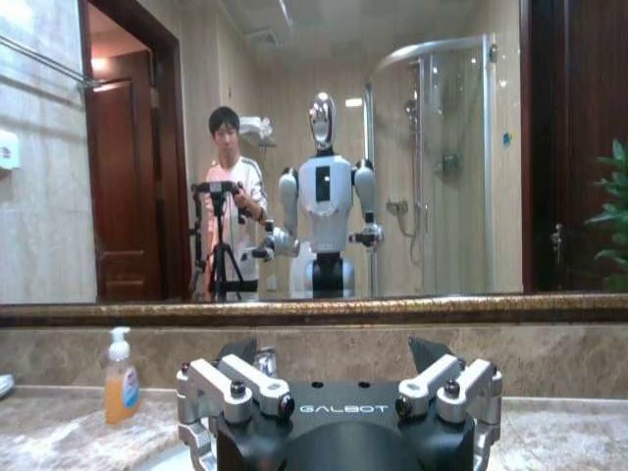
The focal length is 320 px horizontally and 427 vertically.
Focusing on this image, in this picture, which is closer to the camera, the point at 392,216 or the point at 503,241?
the point at 503,241

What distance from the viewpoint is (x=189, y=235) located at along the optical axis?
2.345 meters

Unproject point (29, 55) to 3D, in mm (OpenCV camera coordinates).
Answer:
(-1200, -576, 1319)

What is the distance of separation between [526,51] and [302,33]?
178.1 cm

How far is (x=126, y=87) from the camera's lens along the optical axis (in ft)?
7.635

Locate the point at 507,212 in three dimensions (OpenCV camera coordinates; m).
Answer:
(1.244, -0.136, 2.074)

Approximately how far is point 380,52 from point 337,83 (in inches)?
19.15

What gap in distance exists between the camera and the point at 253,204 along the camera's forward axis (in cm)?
199.8

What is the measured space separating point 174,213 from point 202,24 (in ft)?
3.548

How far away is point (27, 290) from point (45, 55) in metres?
0.777

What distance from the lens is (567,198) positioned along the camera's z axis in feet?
5.344

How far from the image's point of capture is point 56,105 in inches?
56.57

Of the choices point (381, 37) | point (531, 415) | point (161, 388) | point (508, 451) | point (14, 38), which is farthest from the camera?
point (381, 37)

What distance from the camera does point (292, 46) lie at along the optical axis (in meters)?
3.015

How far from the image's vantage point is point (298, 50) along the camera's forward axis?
307.1 centimetres

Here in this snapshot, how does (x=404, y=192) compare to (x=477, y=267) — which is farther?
(x=404, y=192)

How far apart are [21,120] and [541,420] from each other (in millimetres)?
1912

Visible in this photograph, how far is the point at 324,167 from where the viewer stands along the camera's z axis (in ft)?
5.198

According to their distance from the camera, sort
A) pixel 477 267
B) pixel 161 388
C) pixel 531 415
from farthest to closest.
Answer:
1. pixel 477 267
2. pixel 161 388
3. pixel 531 415

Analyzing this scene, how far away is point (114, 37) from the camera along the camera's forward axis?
2290mm

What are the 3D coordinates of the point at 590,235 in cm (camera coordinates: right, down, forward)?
(128.8, -1.4, 149.5)

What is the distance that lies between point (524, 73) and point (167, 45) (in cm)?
231.2

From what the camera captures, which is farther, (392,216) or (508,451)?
(392,216)
